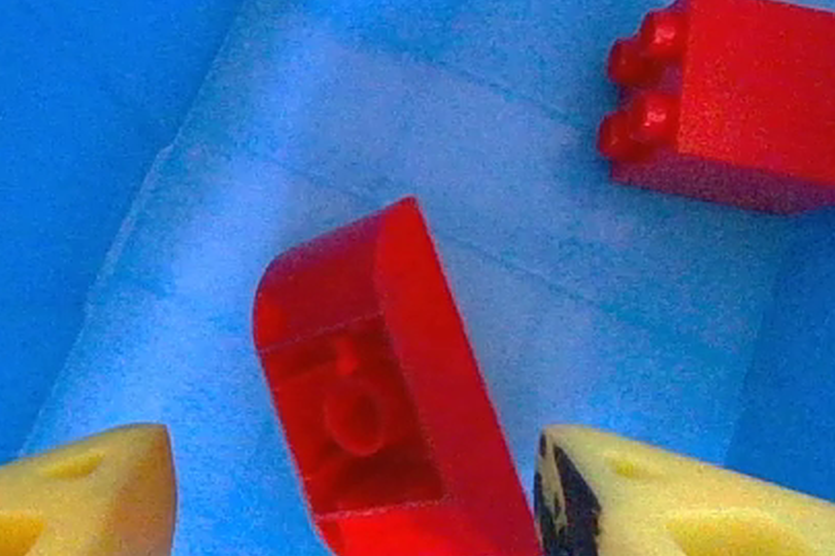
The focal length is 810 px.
In this picture, the square studded red brick is left of the gripper or right? Tell me briefly. -> From what I can see, right.
How far is the square studded red brick displaced vertically from the end effector's aim, in the end effector frame (m)? Tell me briefly. -> Approximately 0.022m up.
Checking: how far is the square studded red brick from my camera right now (m)? Answer in a sentence. -> The square studded red brick sits about 0.139m away.
